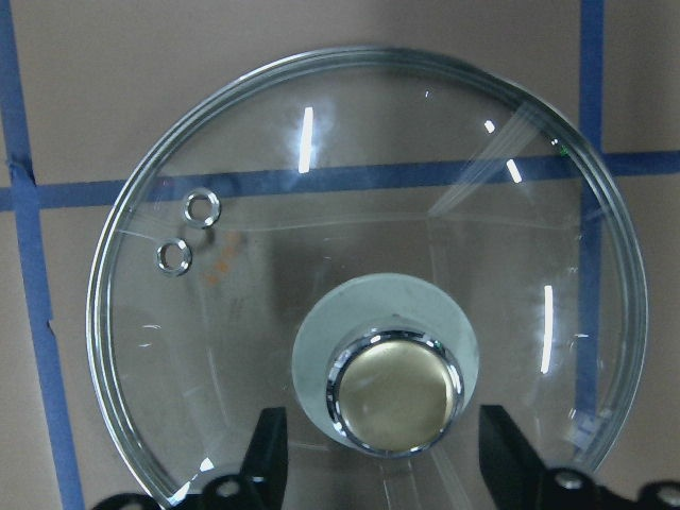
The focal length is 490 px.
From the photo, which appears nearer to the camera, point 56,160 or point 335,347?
point 335,347

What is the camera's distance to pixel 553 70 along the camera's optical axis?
20.5 cm

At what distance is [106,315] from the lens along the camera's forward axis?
21.2 centimetres

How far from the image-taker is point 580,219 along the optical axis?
0.708 feet

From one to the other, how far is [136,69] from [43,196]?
0.07 m

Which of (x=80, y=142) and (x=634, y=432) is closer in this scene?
(x=80, y=142)

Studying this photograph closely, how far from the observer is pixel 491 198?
212 millimetres

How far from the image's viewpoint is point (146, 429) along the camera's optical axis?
0.22 metres

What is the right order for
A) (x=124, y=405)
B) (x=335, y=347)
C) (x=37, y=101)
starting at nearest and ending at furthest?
1. (x=335, y=347)
2. (x=37, y=101)
3. (x=124, y=405)

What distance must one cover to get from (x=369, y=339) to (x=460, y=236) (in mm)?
79

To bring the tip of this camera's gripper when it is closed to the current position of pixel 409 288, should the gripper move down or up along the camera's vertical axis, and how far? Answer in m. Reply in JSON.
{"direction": "up", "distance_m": 0.046}

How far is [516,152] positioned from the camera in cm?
21.0

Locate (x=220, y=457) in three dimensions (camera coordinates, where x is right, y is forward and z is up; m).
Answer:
(-0.057, 0.225, -0.093)

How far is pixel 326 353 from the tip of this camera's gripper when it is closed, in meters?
0.03

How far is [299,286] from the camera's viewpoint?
0.21 m

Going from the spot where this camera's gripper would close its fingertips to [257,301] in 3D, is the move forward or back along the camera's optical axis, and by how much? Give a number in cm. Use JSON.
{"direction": "forward", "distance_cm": 5.4}

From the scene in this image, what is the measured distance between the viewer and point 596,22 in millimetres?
203

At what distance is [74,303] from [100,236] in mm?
32

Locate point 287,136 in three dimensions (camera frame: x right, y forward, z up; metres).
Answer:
(-0.024, 0.205, 0.049)

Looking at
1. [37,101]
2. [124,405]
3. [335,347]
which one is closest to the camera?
[335,347]

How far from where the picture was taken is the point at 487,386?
226 mm

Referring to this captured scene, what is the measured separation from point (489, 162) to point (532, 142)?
0.79 inches

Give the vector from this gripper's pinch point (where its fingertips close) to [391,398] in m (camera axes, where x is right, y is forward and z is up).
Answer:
(0.003, -0.004, 0.012)

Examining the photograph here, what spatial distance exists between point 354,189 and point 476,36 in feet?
0.26

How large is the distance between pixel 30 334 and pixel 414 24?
0.21 m

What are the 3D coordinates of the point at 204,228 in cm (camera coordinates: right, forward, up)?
(-6.0, 20.9, 1.1)
